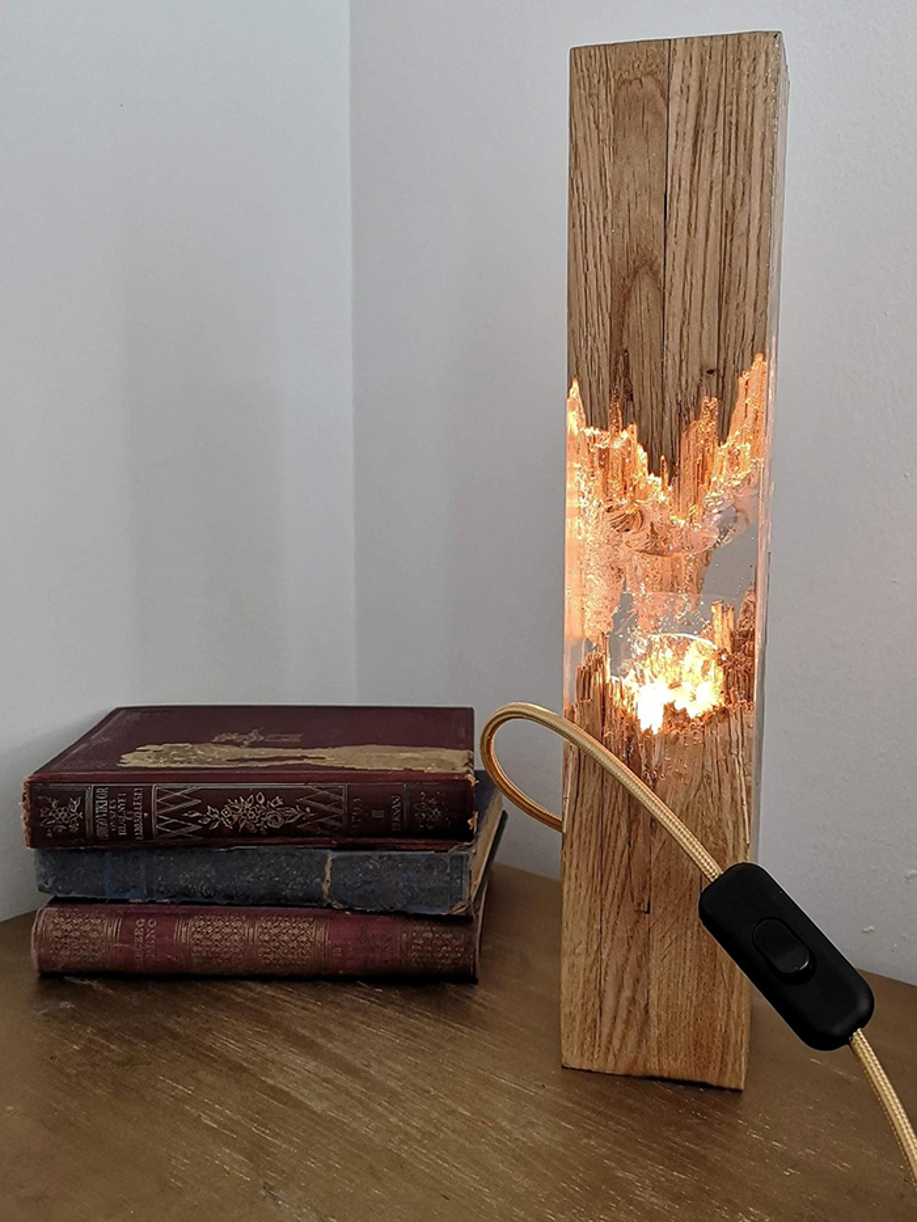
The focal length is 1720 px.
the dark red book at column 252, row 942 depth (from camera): 72.8 centimeters
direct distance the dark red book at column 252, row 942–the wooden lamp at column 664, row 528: 25.3 centimeters
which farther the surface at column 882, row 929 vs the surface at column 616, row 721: The surface at column 882, row 929
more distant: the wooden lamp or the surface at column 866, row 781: The surface at column 866, row 781
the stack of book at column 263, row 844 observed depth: 72.8 centimeters
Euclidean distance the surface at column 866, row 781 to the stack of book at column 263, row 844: 27.1 centimeters
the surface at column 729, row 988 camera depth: 66.0 centimeters
